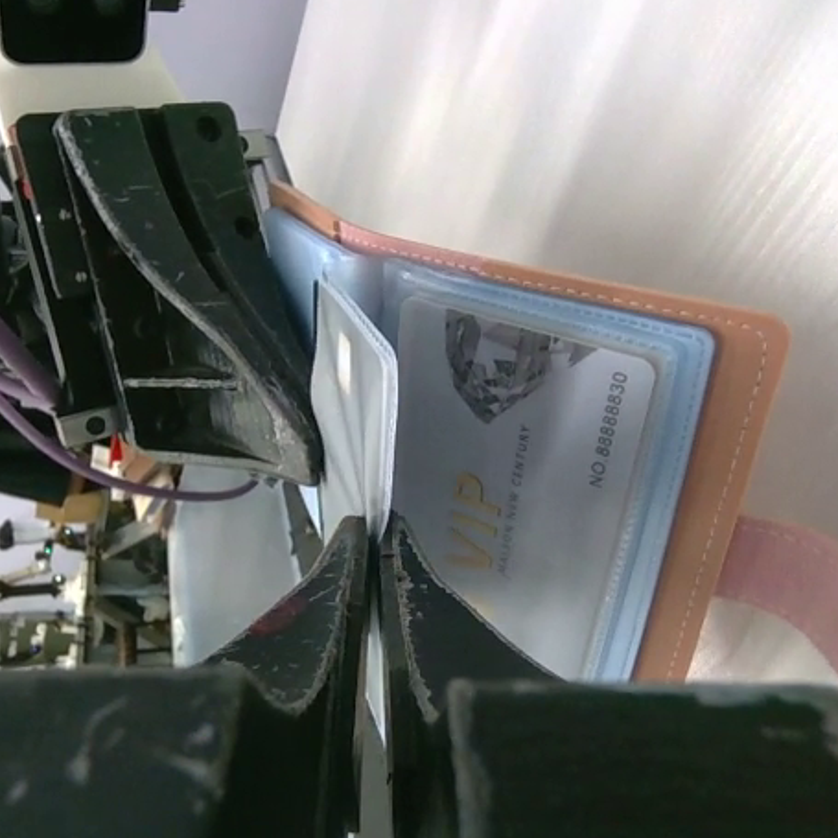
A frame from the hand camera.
Seen from the wrist camera, the pale leaf at column 358, row 400 is offset from the fingertips by 0.4 centimetres left.
The estimated depth of the pale leaf at column 358, row 400 from the camera is 14.1 centimetres.
